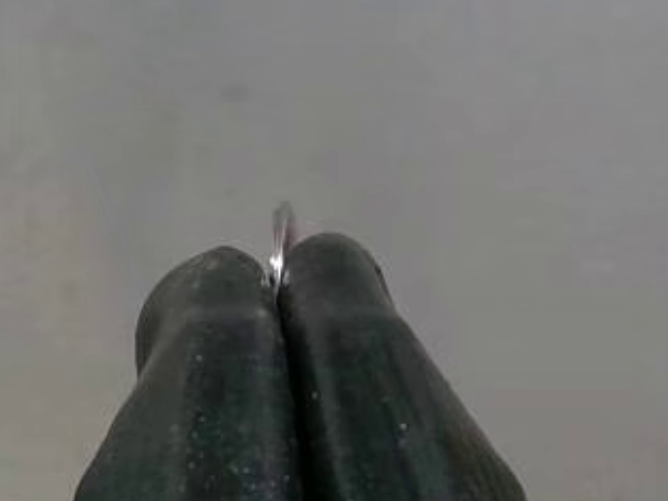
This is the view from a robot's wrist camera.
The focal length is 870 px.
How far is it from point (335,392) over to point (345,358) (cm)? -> About 0.4 cm.
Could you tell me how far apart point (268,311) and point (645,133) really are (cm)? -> About 83.0 cm.
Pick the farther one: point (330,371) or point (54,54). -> Point (54,54).
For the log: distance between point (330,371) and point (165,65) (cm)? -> About 84.0 cm.
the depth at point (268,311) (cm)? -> About 7.8 cm.
